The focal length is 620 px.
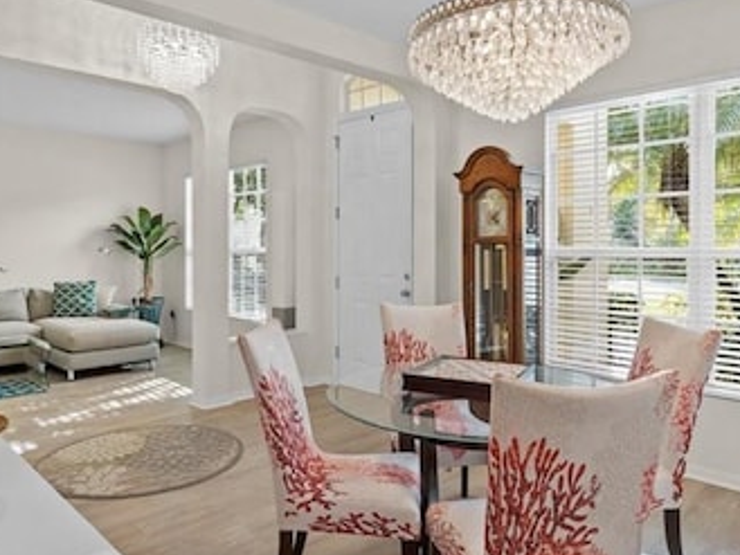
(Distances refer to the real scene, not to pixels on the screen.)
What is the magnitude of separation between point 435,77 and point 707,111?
189 cm

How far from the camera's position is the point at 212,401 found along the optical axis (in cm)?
492

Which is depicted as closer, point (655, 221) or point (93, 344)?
point (655, 221)

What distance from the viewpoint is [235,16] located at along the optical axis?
314 cm

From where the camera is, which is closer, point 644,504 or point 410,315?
point 644,504

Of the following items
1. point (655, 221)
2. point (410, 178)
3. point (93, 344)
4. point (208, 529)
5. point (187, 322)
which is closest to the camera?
point (208, 529)

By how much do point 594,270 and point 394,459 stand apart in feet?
6.68

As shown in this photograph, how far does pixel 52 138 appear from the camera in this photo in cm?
756

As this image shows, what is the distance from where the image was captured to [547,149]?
155 inches

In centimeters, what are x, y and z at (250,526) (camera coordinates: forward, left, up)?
(288, 54, -113)

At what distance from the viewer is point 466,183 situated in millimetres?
3994

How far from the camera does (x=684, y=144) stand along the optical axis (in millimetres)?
3372

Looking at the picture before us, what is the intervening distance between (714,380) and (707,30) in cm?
191

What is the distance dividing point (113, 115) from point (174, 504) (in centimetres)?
489

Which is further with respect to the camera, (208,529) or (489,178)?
(489,178)

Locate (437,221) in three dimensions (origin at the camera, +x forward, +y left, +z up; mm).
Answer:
(4453, -495, 417)

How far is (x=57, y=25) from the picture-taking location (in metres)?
3.96

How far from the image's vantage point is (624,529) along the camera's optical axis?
62.1 inches

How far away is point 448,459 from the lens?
261 centimetres

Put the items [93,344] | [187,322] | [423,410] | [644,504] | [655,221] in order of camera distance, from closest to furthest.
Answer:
[644,504] < [423,410] < [655,221] < [93,344] < [187,322]

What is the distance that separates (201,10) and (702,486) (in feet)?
11.7

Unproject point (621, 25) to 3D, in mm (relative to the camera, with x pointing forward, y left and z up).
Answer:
(2051, -864, 865)

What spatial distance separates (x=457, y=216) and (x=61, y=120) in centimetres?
497
